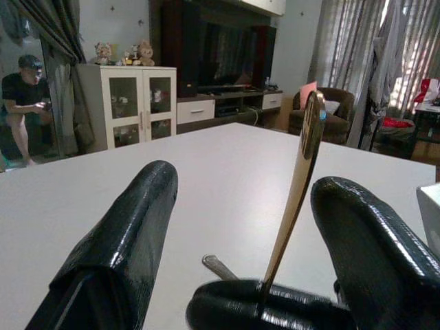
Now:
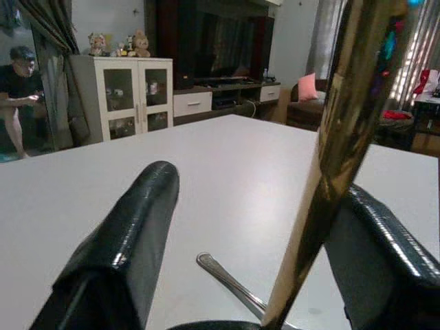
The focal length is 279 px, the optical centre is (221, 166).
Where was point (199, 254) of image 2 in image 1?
[205, 256]
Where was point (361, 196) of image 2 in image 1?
on the gripper
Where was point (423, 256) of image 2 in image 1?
on the gripper
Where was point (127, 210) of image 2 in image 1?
on the gripper
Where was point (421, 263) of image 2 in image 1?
on the gripper
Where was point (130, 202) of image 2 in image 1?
on the gripper
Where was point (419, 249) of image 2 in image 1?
on the gripper
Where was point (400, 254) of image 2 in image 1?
on the gripper
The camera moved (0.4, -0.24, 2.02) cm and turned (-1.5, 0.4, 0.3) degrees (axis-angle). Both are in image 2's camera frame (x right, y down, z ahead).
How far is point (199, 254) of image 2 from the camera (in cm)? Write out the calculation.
In image 1: (205, 256)
Lens distortion: small
With the camera's turn undone = (205, 256) rotated by (1.5, -0.4, -0.3) degrees = (204, 248)
Shift in y = 248 - 254 = -6 px, too small to triangulate
Depth by eye ≈ 35.2 cm
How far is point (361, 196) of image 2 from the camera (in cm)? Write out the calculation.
In image 1: it moves with the camera, so can't triangulate
Depth by eye ≈ 8.0 cm
